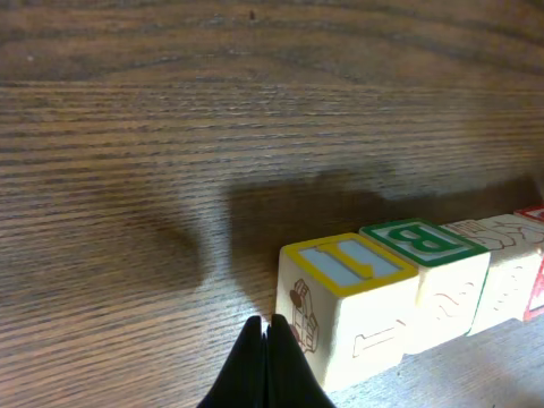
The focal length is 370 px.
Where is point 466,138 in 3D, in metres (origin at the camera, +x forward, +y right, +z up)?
(0.137, 0.073, 0.024)

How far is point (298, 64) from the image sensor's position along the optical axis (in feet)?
0.318

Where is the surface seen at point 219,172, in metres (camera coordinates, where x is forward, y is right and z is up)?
(0.096, -0.014, 0.008)

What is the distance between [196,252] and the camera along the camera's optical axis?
0.101 m

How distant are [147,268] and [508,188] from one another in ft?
0.502

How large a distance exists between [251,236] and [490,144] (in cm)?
10.5

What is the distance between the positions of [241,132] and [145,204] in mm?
30

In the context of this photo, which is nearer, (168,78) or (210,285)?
(168,78)

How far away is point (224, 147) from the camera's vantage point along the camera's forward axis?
0.095 m

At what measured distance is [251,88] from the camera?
0.093 meters

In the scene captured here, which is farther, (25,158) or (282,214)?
(282,214)

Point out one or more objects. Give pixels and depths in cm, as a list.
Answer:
- yellow-framed end block [342, 305]: 8.9 cm

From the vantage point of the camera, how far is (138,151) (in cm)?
8.5

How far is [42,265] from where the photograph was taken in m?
0.083

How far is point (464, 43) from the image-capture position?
0.400 feet

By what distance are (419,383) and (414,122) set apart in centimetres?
13.2

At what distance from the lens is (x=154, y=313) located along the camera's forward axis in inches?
3.96
